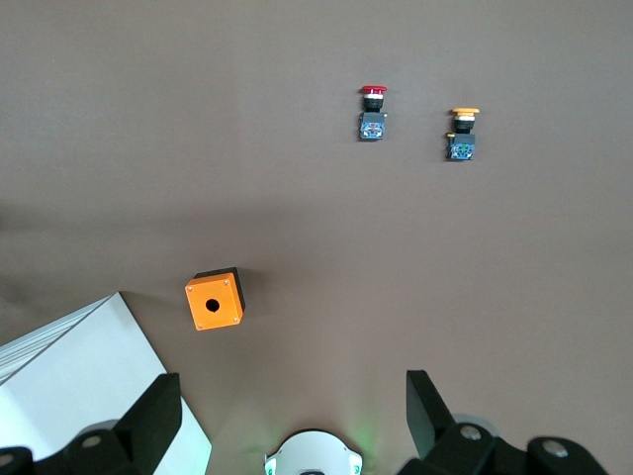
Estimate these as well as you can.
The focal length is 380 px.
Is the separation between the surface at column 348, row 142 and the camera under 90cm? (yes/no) Yes
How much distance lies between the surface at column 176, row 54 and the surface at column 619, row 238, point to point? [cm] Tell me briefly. Best guess: 78.1cm.
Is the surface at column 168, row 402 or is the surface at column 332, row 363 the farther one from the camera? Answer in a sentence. It's the surface at column 332, row 363.
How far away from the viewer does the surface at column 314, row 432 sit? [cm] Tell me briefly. Roughly 72.6cm.
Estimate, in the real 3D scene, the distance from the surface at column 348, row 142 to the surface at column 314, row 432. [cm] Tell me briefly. roughly 54.0cm
